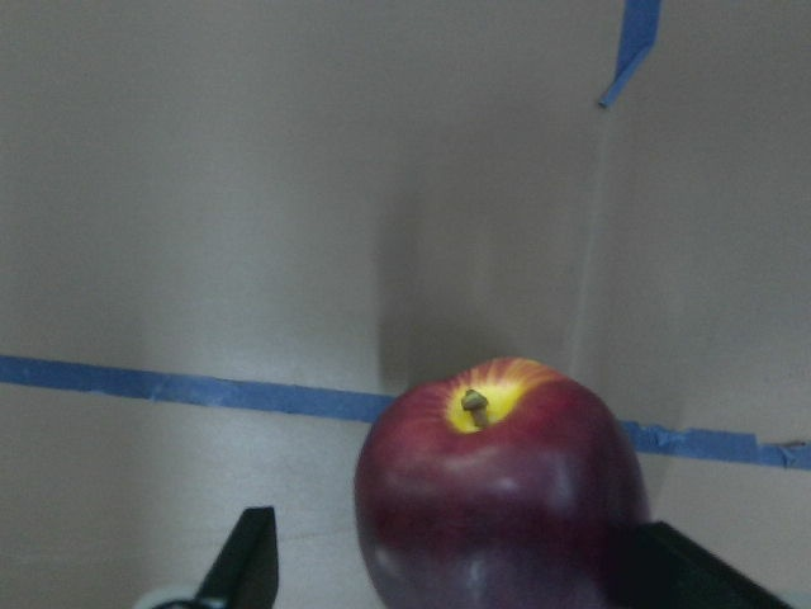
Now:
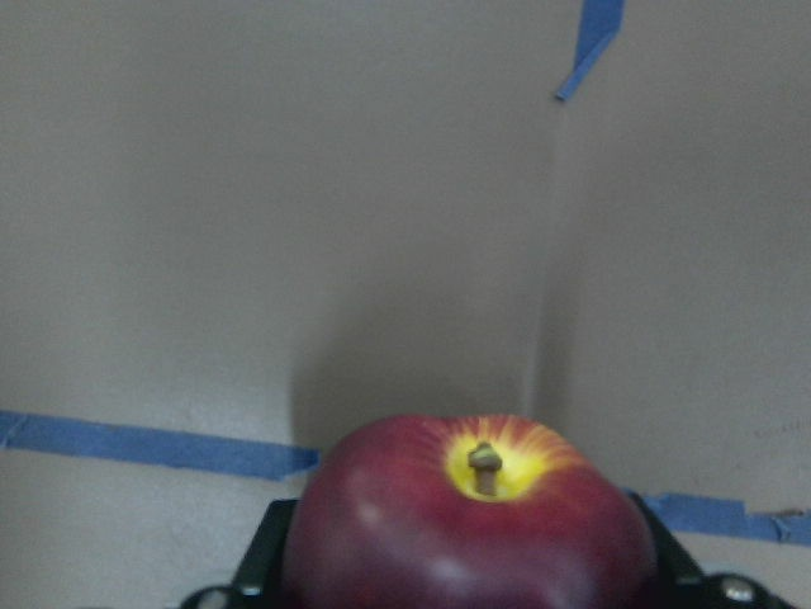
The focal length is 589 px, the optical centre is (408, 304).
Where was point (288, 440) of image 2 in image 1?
[379, 391]
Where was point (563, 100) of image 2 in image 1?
[605, 107]
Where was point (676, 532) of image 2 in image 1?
[696, 459]
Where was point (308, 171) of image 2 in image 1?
[391, 172]
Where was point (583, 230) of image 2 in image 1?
[622, 215]
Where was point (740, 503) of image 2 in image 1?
[752, 435]
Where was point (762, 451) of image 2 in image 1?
[771, 393]
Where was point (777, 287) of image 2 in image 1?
[786, 258]
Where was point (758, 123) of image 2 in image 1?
[773, 120]
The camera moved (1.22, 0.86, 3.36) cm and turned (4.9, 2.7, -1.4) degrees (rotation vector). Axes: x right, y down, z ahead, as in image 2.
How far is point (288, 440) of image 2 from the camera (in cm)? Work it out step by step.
In image 1: (379, 391)
Lens distortion: small
With the camera's turn undone = (379, 391) rotated by (-4.9, -2.7, 1.4) degrees = (348, 443)
Parallax in x = 348 − 288 = 60 px
Pixels from centre = 348 − 408 = -60 px
Depth = (focal length × move right − pixels from centre × move ahead) ÷ parallax = (589 × 1.22 − (-60) × 3.36) ÷ 60 = (718.58 − (-201.6)) ÷ 60 = 920.18 ÷ 60 = 15.3 cm
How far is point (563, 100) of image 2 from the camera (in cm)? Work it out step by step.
In image 1: (605, 107)
Lens distortion: small
With the camera's turn undone = (605, 107) rotated by (-4.9, -2.7, 1.4) degrees = (574, 168)
Parallax in y = 168 − 100 = 68 px
Pixels from centre = 168 − 304 = -136 px
Depth = (focal length × move down − pixels from centre × move ahead) ÷ parallax = (589 × 0.86 − (-136) × 3.36) ÷ 68 = (506.54 − (-456.96)) ÷ 68 = 963.5 ÷ 68 = 14.2 cm
